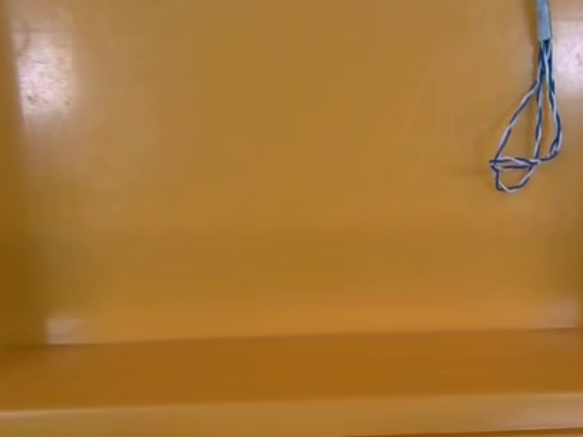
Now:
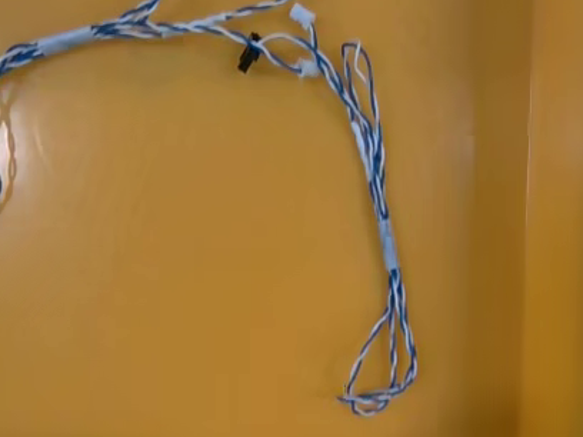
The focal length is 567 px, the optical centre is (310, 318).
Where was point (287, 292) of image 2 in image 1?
[444, 60]
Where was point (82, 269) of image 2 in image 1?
[254, 31]
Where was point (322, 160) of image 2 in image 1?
out of view
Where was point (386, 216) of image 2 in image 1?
out of view
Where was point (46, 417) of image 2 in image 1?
[212, 180]
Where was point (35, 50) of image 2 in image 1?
out of view
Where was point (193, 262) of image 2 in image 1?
[358, 27]
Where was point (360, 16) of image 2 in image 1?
out of view
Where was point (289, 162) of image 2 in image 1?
out of view
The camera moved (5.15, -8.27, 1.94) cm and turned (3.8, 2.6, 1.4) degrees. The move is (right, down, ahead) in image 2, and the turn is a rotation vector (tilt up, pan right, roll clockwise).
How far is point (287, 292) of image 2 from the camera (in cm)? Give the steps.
In image 1: (444, 60)
Lens distortion: small
Without the rotation = (444, 60) rotated by (-3.8, -2.6, -1.4) degrees = (408, 104)
Disparity in y = 104 - 292 = -188 px
Pixels from centre = 104 - 318 = -214 px
Depth = (focal length · move down - pixels from centre · move ahead) / disparity = (567 · (-8.27) - (-214) · 1.94) / (-188) = (-4689.09 - (-415.16)) / (-188) = -4273.93 / (-188) = 22.7 cm
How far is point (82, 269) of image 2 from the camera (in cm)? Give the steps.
In image 1: (254, 31)
Lens distortion: small
Without the rotation = (254, 31) rotated by (-3.8, -2.6, -1.4) degrees = (224, 77)
Disparity in y = 77 - 269 = -192 px
Pixels from centre = 77 - 318 = -241 px
Depth = (focal length · move down - pixels from centre · move ahead) / disparity = (567 · (-8.27) - (-241) · 1.94) / (-192) = (-4689.09 - (-467.54)) / (-192) = -4221.55 / (-192) = 22.0 cm
